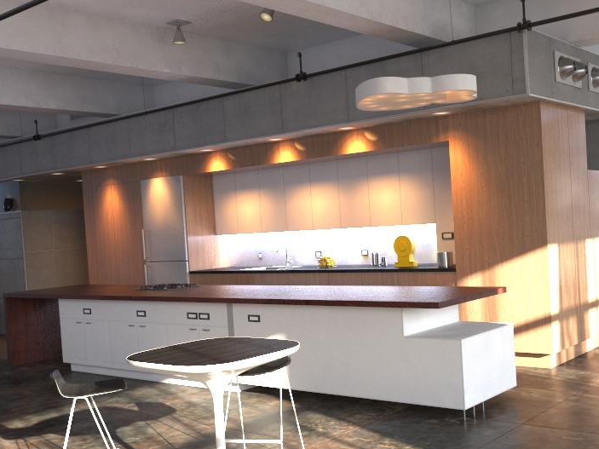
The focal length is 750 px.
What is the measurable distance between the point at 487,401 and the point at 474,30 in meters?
4.28

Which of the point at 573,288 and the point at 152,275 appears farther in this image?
the point at 152,275

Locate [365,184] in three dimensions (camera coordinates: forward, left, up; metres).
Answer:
(9.59, -0.85, 0.51)

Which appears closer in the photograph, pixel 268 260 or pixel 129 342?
pixel 129 342

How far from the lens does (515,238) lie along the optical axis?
7624mm

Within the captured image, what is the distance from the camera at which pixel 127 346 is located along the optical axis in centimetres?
861

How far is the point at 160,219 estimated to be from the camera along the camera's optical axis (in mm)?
11404

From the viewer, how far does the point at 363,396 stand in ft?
20.9

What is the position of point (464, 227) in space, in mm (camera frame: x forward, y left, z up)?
(8024, -1781, -26)

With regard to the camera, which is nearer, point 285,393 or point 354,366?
point 354,366

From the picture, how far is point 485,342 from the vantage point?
600 cm

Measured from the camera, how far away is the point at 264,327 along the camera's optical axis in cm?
715

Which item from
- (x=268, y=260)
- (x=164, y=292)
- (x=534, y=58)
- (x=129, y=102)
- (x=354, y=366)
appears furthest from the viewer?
(x=129, y=102)

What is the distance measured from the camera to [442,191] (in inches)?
348

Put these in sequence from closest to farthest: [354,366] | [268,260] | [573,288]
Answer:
[354,366]
[573,288]
[268,260]

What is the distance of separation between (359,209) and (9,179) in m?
7.05

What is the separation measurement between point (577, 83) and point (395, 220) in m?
2.71

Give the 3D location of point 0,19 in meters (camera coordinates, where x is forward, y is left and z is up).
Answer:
(5.92, 2.23, 1.54)

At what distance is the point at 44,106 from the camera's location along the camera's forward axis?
11.0 metres

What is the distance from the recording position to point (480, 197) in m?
7.88

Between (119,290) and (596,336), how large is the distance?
224 inches

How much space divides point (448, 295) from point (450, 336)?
395 millimetres

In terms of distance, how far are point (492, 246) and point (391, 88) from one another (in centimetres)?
248
